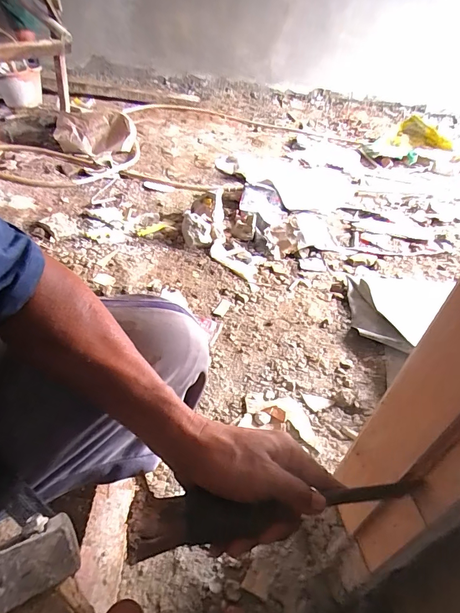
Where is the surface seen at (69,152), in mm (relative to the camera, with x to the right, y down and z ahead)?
(-703, -674, 1596)

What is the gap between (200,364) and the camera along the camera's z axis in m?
0.395

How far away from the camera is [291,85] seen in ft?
7.267

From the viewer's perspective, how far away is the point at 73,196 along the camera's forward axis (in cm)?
135.8

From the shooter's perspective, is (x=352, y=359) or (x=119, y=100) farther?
(x=119, y=100)

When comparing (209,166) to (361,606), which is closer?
(361,606)

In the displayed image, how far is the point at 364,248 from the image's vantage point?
139.5cm

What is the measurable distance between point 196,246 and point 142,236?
193 millimetres

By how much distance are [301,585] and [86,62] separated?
2592 mm

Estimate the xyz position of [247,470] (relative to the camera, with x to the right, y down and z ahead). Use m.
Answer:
(0.013, 0.123, 0.275)

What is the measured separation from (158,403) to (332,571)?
38.5cm

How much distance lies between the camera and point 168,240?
128.1 centimetres

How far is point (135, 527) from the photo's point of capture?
0.255 meters

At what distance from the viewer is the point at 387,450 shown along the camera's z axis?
0.376m

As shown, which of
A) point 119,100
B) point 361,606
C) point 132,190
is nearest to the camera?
point 361,606

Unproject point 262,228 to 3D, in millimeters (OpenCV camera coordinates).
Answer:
(122, -295, 1375)

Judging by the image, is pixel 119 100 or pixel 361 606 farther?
pixel 119 100

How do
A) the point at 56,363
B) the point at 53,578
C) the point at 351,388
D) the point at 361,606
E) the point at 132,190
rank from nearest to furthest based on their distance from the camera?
1. the point at 53,578
2. the point at 56,363
3. the point at 361,606
4. the point at 351,388
5. the point at 132,190

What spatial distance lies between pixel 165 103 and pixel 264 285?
168.2 centimetres

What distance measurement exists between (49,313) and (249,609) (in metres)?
0.473

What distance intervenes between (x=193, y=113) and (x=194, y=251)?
1.440 meters

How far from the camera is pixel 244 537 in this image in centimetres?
28.3

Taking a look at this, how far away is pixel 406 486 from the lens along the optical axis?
0.314 m
